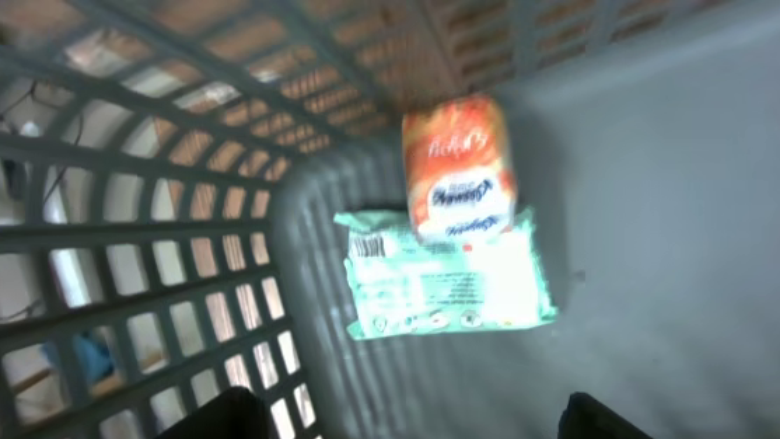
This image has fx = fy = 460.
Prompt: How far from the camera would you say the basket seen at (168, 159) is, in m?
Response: The basket seen at (168, 159) sits about 0.207 m away.

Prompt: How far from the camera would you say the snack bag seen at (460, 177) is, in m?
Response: The snack bag seen at (460, 177) sits about 0.225 m away.

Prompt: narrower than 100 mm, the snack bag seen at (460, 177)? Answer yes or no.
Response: Yes.

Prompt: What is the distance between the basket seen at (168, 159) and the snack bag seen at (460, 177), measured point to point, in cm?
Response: roughly 13.6 cm

